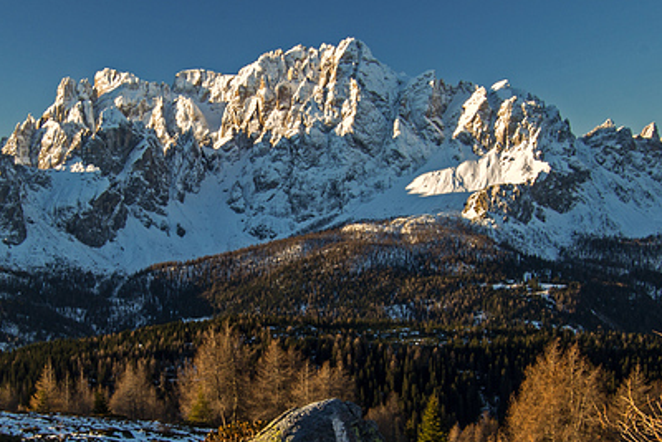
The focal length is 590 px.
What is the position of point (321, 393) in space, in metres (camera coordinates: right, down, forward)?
(-1.06, 14.81, 48.56)

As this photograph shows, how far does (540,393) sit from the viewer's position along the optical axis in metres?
42.4

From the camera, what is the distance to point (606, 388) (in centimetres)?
6245

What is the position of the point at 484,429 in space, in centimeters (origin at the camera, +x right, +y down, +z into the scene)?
(1705, 2463, 6879)

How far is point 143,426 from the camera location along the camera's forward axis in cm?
3055

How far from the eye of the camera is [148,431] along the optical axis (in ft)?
93.1

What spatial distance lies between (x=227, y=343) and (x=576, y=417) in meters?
28.0

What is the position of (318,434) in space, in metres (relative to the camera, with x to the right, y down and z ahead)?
(-0.24, 3.33, 8.77)

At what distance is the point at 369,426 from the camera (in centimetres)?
1024

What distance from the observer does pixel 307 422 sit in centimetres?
892

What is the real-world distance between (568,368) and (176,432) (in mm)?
27411

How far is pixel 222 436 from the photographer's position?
10840 mm

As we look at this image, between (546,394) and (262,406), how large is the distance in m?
21.7

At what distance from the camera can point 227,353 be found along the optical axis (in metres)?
50.2

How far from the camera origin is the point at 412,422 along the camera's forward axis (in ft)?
214
